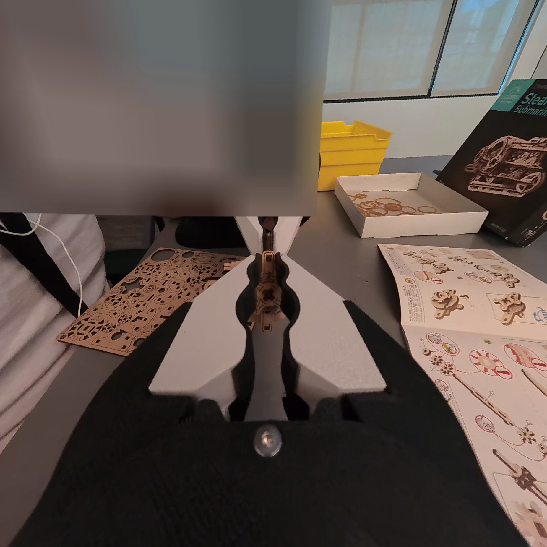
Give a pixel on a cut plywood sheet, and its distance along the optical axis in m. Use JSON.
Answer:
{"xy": [147, 298], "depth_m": 0.263}

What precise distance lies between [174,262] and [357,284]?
0.232 meters

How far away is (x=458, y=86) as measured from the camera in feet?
8.051

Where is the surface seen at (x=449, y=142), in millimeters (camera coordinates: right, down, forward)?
(1972, -1463, 2689)

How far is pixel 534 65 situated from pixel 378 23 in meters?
1.588

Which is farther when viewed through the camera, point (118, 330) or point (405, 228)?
point (405, 228)

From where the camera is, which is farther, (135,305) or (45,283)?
(135,305)

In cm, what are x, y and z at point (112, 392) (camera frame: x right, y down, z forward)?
(-4.3, 3.2, 6.3)

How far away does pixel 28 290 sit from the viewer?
0.205 meters

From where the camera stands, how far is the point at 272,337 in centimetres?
21.7

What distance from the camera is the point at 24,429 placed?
165 millimetres

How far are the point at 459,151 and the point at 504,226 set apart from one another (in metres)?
0.176

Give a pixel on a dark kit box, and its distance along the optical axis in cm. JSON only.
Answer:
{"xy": [509, 162], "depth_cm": 32.5}

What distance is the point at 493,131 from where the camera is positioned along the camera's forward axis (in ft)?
1.179

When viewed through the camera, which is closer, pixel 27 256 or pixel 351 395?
pixel 351 395

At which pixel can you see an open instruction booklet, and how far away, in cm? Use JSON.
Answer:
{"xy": [479, 328], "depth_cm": 21.4}

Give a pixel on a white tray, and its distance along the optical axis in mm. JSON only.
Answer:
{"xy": [418, 227], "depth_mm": 339}

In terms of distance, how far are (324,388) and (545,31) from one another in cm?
391.3

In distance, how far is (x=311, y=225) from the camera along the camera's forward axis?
1.271ft

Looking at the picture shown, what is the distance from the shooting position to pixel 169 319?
86 millimetres

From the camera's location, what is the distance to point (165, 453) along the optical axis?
4.8cm
